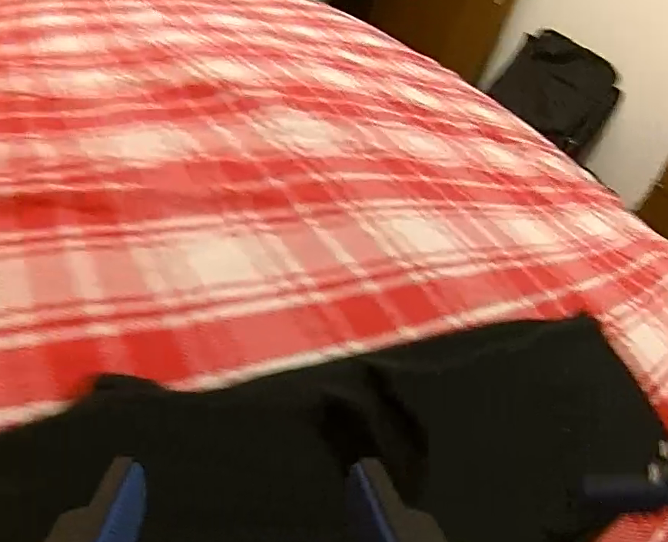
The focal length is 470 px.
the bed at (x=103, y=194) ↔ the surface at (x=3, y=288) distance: 11 centimetres
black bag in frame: yes
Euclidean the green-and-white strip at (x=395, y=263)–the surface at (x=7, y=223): not in view
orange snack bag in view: no
